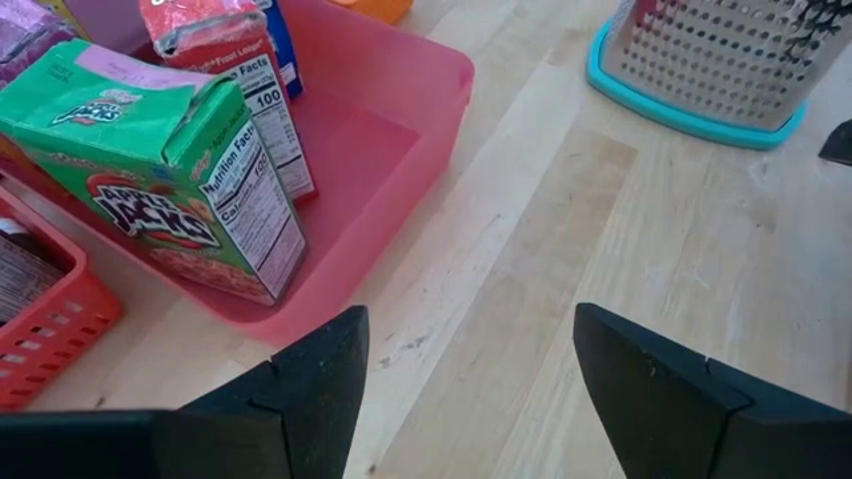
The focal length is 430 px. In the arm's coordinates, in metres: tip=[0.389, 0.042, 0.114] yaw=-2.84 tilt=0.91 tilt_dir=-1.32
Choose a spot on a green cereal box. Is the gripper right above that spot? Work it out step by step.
Green cereal box: pixel (159, 173)
Where the gripper would land: (436, 411)
Error right in the image ≈ -0.097 m
Error up in the image ≈ 0.051 m
Image right, in the arm's axes = (cos(yaw), sin(yaw)) = (cos(-2.84), sin(-2.84)) = (-0.955, -0.297)
Image up, in the arm's axes = (-sin(yaw), cos(yaw)) = (0.297, -0.955)
Move = error right × image right + error up × image up = -0.097 × (-0.955, -0.297) + 0.051 × (0.297, -0.955) = (0.108, -0.020) m
New position = tip + move = (0.389, 0.042) + (0.108, -0.020) = (0.497, 0.022) m
Distance to move = √(0.108² + (-0.020)²) = 0.110 m
Lined up (within 0.02 m)? 0.110 ≥ 0.02, so no
